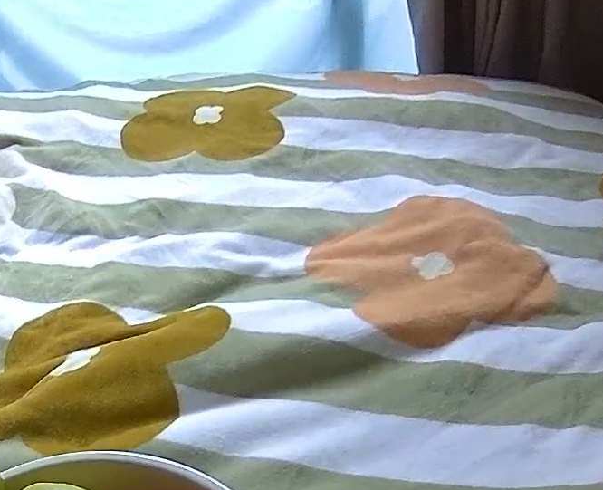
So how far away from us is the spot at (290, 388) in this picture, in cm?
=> 63.8
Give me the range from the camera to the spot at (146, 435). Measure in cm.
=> 58.8
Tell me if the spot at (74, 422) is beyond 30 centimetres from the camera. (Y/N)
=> Y
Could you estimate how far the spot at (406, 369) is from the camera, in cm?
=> 65.9
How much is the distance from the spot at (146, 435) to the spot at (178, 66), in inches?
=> 43.3
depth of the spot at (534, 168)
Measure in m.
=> 0.978
